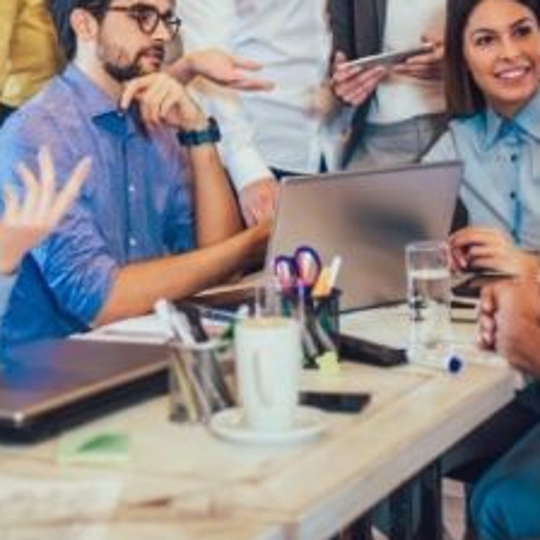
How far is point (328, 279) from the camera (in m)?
1.928
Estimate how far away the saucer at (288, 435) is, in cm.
155.1
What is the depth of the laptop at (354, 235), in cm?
221.5
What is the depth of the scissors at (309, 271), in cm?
190.0
